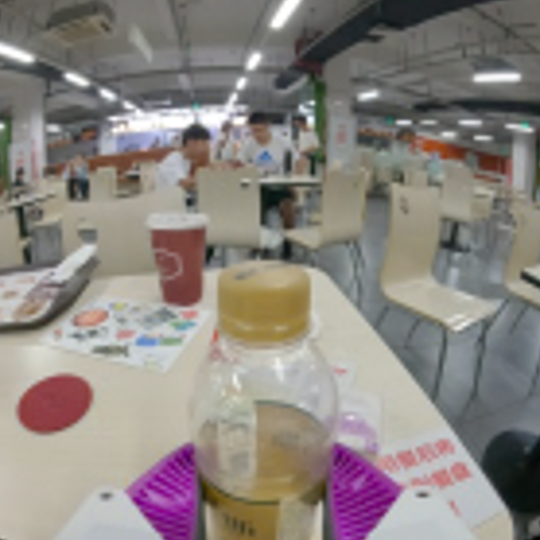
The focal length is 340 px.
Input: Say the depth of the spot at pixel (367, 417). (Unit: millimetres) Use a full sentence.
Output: Relative to the camera, the spot at pixel (367, 417) sits at a depth of 253 mm.
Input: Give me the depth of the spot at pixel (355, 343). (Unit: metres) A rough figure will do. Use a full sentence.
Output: The z-distance from the camera to the spot at pixel (355, 343) is 0.41 m.
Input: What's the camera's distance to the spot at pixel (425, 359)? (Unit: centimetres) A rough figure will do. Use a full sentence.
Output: Looking through the camera, the spot at pixel (425, 359) is about 170 cm away.
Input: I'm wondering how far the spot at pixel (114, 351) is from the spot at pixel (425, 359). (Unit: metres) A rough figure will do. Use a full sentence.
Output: In the real scene, the spot at pixel (425, 359) and the spot at pixel (114, 351) are separated by 1.74 m, point to point.
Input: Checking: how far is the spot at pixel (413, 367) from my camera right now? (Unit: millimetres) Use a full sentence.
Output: The spot at pixel (413, 367) is at a depth of 1647 mm.
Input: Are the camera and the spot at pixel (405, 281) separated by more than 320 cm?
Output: no
